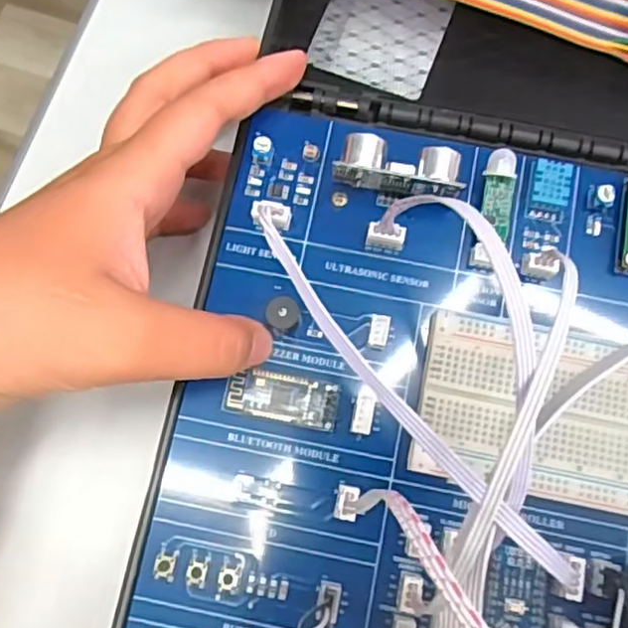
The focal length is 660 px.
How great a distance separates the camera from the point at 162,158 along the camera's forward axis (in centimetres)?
20.5

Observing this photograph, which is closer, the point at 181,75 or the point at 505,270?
the point at 505,270

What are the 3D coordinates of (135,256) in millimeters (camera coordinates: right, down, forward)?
(-53, -17, 197)

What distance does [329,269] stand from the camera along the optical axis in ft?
0.78

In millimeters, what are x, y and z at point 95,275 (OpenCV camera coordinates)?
(-60, -11, 182)

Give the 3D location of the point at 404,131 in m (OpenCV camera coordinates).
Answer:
(0.034, -0.068, 0.247)

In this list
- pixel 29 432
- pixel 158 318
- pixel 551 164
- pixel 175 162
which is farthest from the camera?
pixel 29 432

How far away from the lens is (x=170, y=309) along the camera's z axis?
0.19 m

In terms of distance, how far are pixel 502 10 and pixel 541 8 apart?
16mm

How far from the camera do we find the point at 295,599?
215mm

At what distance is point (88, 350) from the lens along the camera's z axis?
17.7 centimetres

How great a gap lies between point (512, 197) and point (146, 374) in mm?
139

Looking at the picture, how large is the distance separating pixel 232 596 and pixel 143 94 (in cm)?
17.1

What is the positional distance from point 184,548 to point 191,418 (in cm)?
4.2

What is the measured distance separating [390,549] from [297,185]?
0.13 m

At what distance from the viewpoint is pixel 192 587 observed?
215 millimetres

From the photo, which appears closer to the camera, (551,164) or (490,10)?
(551,164)

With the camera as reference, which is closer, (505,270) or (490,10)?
(505,270)

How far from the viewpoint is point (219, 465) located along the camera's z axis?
0.738 feet

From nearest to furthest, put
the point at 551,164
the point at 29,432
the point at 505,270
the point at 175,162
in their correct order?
1. the point at 505,270
2. the point at 175,162
3. the point at 551,164
4. the point at 29,432

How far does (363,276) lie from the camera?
23.7 centimetres

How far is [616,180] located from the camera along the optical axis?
0.790 ft

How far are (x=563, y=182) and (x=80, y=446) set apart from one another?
207 millimetres
